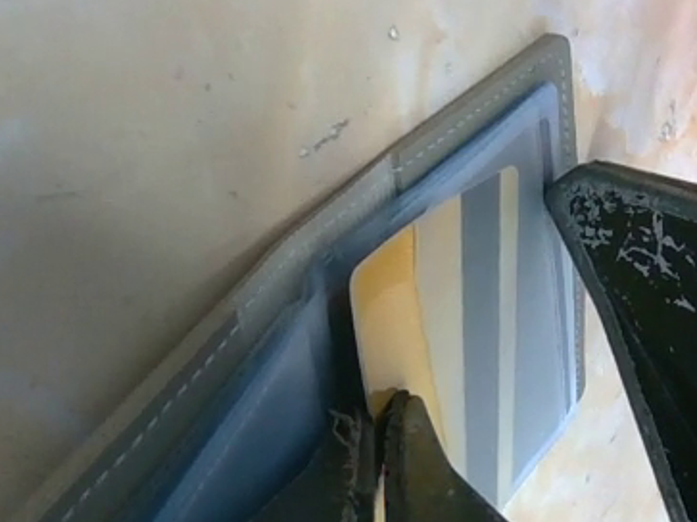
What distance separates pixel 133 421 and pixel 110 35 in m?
0.050

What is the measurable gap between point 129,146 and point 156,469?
0.150 feet

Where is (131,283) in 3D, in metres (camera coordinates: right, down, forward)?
(-0.028, 0.003, 0.110)

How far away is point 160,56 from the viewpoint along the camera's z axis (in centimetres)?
10.6

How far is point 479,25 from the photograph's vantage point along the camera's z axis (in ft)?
0.506

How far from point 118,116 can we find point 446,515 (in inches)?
2.41

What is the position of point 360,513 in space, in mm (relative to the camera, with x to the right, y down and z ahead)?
(1, 29, 93)

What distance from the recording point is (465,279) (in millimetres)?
166

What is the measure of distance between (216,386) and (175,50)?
0.048 m

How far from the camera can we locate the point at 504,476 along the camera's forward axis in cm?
19.7

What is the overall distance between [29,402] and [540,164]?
0.387ft

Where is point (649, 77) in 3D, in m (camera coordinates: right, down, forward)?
(0.079, -0.048, 0.217)

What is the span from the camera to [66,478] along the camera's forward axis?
0.358ft

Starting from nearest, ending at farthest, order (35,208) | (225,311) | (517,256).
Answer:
(35,208) → (225,311) → (517,256)

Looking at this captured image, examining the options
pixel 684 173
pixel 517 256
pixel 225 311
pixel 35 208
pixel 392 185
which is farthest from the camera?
pixel 684 173

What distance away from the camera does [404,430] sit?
0.403ft

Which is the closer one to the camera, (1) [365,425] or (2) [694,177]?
(1) [365,425]

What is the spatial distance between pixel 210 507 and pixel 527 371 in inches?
3.70

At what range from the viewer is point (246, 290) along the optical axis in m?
0.125

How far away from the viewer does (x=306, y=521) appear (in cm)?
8.9

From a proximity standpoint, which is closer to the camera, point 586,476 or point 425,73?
point 425,73

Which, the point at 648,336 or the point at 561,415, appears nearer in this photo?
the point at 648,336

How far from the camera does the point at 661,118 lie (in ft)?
0.754
